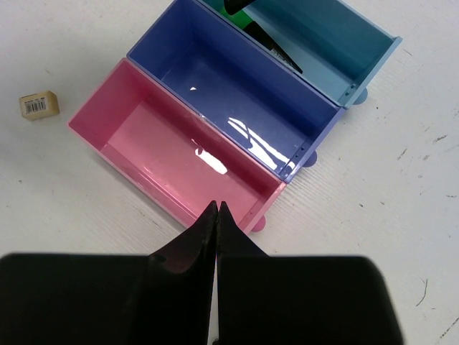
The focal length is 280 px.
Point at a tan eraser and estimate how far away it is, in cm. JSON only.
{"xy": [39, 106], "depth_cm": 28.6}
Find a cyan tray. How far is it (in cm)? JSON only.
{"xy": [326, 37], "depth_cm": 27.1}
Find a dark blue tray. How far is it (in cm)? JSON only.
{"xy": [229, 80], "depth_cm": 29.3}
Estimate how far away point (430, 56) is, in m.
0.295
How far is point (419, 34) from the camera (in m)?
0.298
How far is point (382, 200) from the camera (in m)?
0.282
